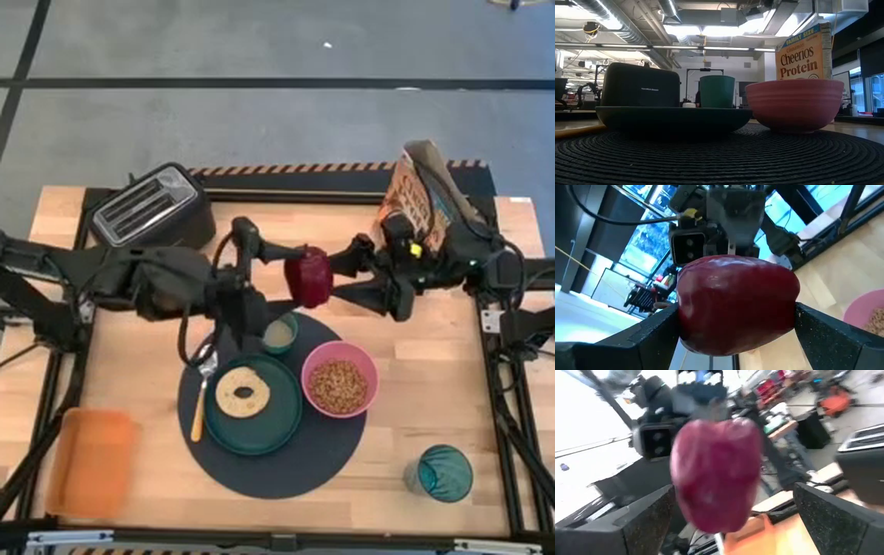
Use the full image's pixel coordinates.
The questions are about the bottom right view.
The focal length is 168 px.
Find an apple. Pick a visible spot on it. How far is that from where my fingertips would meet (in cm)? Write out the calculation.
Where the fingertips would meet: pixel (735, 490), depth ≈ 10.9 cm
Apple: pixel (717, 477), depth ≈ 8.9 cm
Forward = object depth − fingertip depth = 8.9 − 10.9 = -2.0 cm
Right of the fingertips ≈ -1.1 cm
Down from the fingertips ≈ -1.0 cm
Distance = √(forward² + right² + down²) = √((-2.0)² + (-1.1)² + (-1.0)²) = 2.5 cm
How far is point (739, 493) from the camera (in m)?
0.092
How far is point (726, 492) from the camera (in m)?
0.091
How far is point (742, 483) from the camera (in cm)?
9.0
